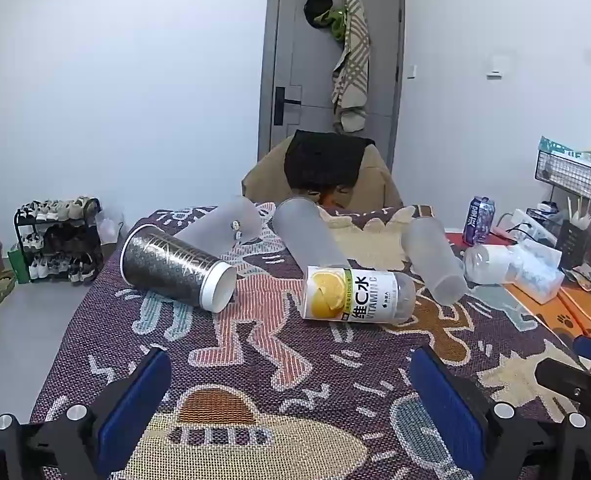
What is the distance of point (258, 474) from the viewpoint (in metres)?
0.172

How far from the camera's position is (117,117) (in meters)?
1.475

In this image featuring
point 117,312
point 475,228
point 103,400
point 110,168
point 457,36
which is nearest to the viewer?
point 103,400

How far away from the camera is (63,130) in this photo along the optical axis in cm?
139.3

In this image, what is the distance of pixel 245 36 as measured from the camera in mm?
1450

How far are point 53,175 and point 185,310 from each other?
75.36 inches

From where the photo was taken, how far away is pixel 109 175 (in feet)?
5.225

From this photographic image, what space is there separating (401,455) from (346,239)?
1.396 feet

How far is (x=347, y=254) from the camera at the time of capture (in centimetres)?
52.5

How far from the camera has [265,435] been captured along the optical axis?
0.203 metres

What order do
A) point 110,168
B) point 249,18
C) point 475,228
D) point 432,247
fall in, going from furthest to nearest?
point 110,168 → point 249,18 → point 475,228 → point 432,247

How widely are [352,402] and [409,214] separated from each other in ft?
1.680

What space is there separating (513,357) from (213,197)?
5.776 feet

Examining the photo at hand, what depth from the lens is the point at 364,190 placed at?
1008 mm

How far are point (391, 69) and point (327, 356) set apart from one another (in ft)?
6.394

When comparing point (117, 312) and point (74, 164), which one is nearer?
point (117, 312)

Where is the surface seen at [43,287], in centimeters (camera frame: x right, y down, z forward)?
(-170.0, 28.0, 149.0)

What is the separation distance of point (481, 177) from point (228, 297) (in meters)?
1.265

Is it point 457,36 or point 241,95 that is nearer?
point 457,36

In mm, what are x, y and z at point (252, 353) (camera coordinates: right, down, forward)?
(-45, 116, 292)

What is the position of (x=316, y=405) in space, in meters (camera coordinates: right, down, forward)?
(0.019, 0.143, 0.233)

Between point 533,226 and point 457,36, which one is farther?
point 457,36

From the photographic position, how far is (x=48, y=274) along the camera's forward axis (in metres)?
1.503
